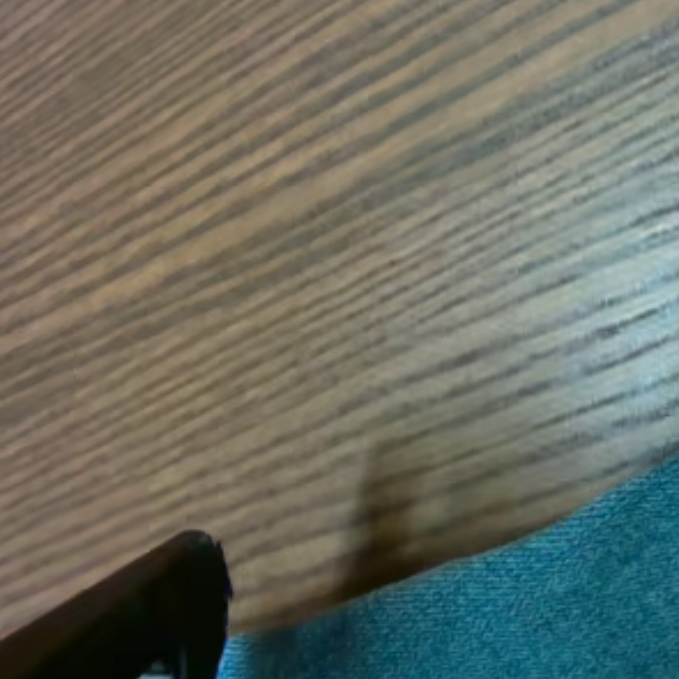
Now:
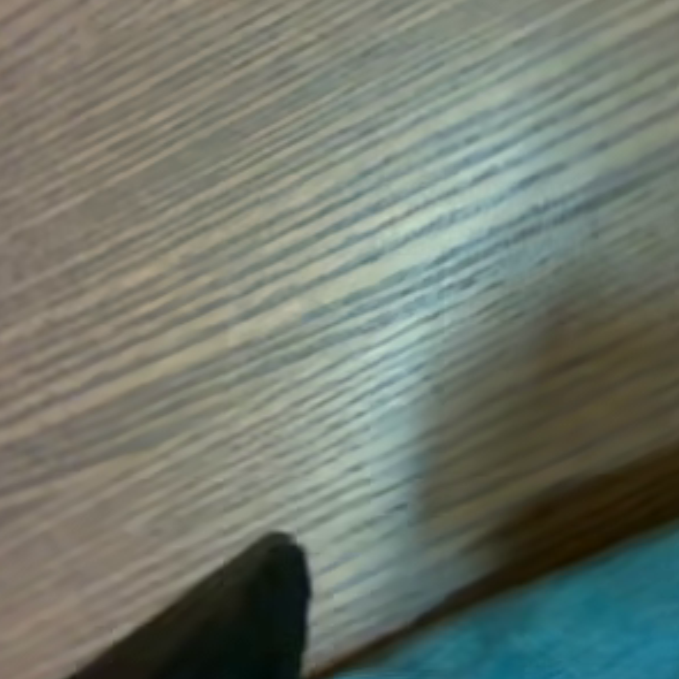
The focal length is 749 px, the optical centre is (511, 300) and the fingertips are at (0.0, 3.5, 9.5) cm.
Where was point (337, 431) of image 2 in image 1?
[185, 425]
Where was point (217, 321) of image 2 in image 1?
[86, 280]
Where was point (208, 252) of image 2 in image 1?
[88, 195]
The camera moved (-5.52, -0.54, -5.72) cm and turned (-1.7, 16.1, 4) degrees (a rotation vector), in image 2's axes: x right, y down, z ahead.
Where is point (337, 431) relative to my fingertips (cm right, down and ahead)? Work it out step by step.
Match in image 1: (185, 425)
Lens distortion: small
Corrected for the turn = (185, 425) rotated by (1.7, -16.1, -4) degrees = (-94, 458)
Parallax in x = -94 - 337 = -431 px
Pixels from centre = -94 - 511 = -605 px
Depth = (focal length · move right - pixels from centre · move ahead) / parallax = (749 · (-5.52) - (-605) · (-5.72)) / (-431) = (-4134.48 - 3460.6) / (-431) = -7595.08 / (-431) = 17.6 cm
Right of the camera = (x - centre x) · depth / focal length = (337 - 511) · 17.6 / 749 = -4.1 cm
Down from the camera = (y - centre y) · depth / focal length = (431 - 300) · 17.6 / 749 = 3.1 cm
Offset = (right, down, depth) - fingertips = (-4.1, 3.1, 17.6) - (0.0, 3.5, 9.5) = (-4.1, -0.4, 8.1) cm
Between the fingers? no
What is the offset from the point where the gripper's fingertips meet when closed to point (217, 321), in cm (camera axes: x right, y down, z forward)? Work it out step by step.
Match in image 1: (86, 280)
Lens distortion: small
Corrected for the turn = (86, 280) rotated by (1.7, -16.1, -4) degrees = (-258, 296)
Parallax in x = -258 - 217 = -475 px
Pixels from centre = -258 - 511 = -769 px
Depth = (focal length · move right - pixels from centre · move ahead) / parallax = (749 · (-5.52) - (-769) · (-5.72)) / (-475) = (-4134.48 - 4398.68) / (-475) = -8533.16 / (-475) = 18.0 cm
Right of the camera = (x - centre x) · depth / focal length = (217 - 511) · 18.0 / 749 = -7.1 cm
Down from the camera = (y - centre y) · depth / focal length = (321 - 300) · 18.0 / 749 = 0.5 cm
Offset = (right, down, depth) - fingertips = (-7.1, 0.5, 18.0) - (0.0, 3.5, 9.5) = (-7.1, -3.0, 8.5) cm
Between the fingers? no
